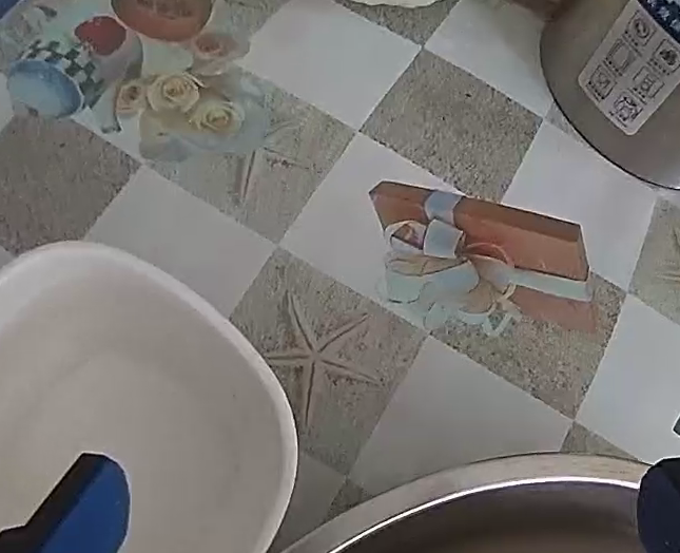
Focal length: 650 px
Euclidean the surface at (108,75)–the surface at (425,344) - 178 mm
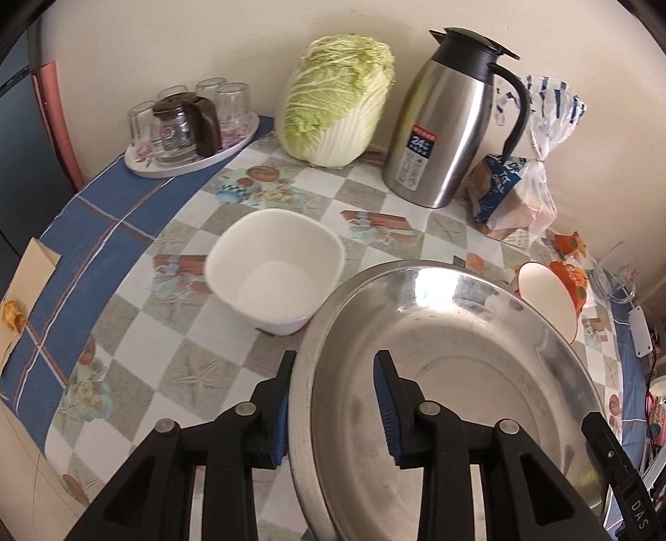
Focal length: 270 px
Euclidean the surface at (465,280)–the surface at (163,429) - 192 mm
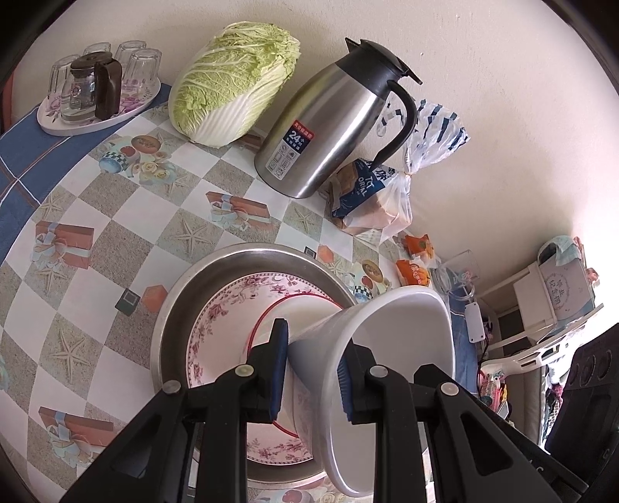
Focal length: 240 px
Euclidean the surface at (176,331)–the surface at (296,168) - 276 mm
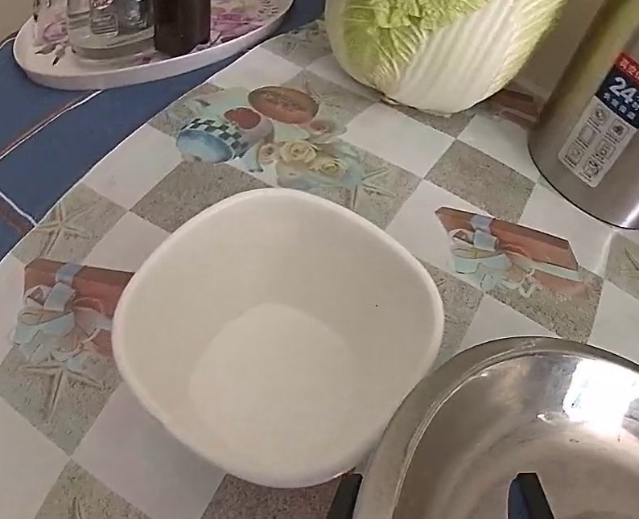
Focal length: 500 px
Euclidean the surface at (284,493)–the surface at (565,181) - 277 mm
